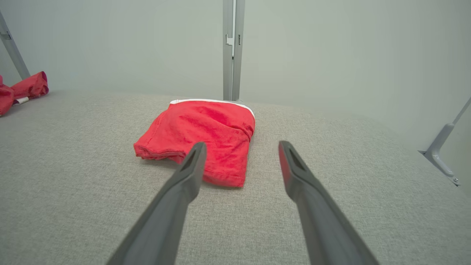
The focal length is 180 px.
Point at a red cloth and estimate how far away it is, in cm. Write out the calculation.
Location: (216, 123)
Edges: (148, 129), (248, 148)
Size in pixels = sqrt((248 - 148)^2 + (148 - 129)^2) = 102 px
True size ≈ 15.7 cm
Distance = focal length * true size / size in pixels = 180 * 15.7 / 102 = 27.7 cm
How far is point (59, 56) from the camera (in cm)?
79.6
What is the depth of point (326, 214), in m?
0.06
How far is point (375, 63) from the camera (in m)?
0.68
